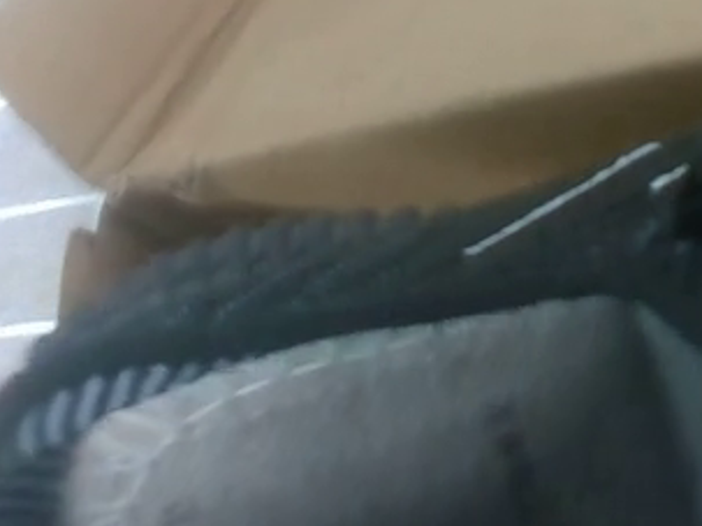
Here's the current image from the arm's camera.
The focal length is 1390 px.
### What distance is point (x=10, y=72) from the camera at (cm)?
26.7 cm

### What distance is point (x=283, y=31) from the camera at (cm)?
30.5 cm

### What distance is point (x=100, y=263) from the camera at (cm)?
27.4 cm

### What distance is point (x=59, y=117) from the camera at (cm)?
27.4 cm

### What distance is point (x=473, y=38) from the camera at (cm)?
26.9 cm

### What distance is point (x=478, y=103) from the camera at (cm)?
25.0 cm

